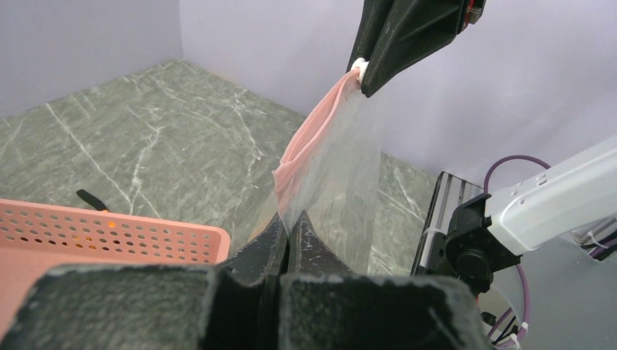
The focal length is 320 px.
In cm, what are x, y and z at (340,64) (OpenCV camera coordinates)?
(6.8, -23.1, 64.6)

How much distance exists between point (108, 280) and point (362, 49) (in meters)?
0.200

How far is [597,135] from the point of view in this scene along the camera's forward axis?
52.1 cm

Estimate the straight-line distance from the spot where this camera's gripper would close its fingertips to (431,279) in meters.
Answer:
0.117

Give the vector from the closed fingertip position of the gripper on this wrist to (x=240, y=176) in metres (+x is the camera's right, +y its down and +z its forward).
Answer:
(-0.110, -0.019, 0.394)

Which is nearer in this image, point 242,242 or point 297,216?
point 297,216

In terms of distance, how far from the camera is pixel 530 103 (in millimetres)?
539

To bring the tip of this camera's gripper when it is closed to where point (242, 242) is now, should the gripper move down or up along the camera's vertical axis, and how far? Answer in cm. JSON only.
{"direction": "down", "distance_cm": 7.6}

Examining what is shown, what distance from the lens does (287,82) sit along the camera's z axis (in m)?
0.726

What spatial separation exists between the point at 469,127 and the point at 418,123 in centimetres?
9.5

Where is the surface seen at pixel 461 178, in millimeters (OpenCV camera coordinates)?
(330, 3, 670)

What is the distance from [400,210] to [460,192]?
0.166m

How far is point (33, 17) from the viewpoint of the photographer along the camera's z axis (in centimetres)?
50.9

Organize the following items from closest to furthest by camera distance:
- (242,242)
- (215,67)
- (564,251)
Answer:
(242,242) < (564,251) < (215,67)

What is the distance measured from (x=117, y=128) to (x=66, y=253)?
0.879 ft

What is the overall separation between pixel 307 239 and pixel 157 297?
70 mm

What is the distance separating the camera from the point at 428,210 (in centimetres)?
58.2

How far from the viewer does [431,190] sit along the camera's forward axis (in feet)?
2.050

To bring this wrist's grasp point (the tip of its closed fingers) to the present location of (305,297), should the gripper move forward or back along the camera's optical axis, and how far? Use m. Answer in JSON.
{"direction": "back", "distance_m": 0.117}

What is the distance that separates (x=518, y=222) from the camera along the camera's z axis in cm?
32.5

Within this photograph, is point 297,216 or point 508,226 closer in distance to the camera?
point 297,216

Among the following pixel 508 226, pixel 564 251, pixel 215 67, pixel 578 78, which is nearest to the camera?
pixel 508 226

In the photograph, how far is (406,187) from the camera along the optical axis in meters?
0.615

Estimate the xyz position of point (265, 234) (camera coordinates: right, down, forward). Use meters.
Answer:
(-0.014, 0.019, 0.105)

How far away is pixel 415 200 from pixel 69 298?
0.604 metres

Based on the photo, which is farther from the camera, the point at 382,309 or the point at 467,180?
the point at 467,180

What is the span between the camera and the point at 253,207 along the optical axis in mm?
499
